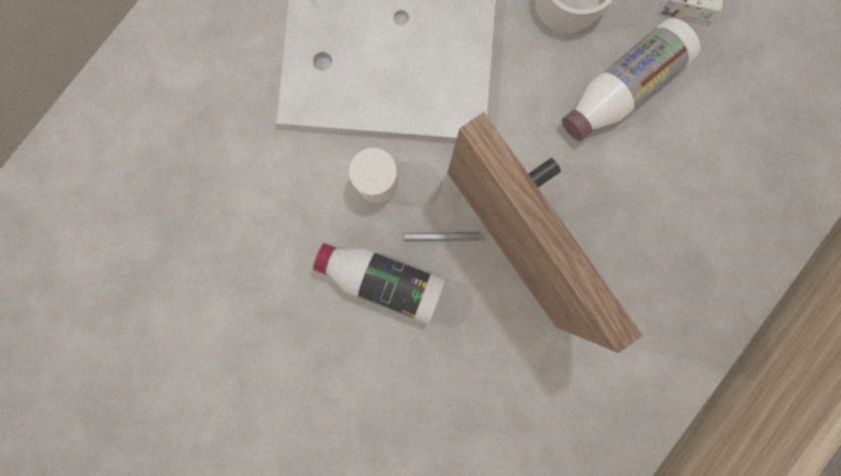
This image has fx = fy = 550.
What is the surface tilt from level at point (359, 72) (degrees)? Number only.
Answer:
0
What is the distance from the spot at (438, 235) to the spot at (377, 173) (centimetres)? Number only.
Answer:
10
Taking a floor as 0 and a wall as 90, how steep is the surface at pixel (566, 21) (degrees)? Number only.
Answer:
87
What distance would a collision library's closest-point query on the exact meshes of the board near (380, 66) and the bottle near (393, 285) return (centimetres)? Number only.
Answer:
12
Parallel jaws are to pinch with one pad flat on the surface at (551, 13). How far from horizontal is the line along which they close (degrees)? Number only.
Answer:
2
